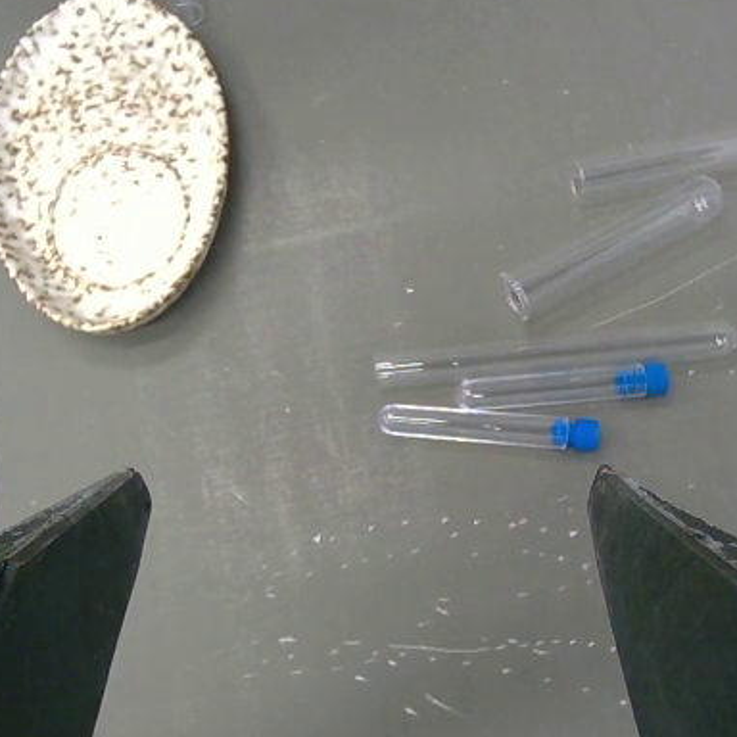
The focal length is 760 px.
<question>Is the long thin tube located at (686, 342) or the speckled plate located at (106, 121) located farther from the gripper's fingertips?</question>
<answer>The speckled plate</answer>
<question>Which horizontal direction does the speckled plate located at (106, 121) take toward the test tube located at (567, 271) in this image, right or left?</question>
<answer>Right</answer>
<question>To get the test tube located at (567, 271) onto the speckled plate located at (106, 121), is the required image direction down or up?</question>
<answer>Up</answer>
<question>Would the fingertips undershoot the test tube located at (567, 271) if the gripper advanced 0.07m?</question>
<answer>Yep</answer>
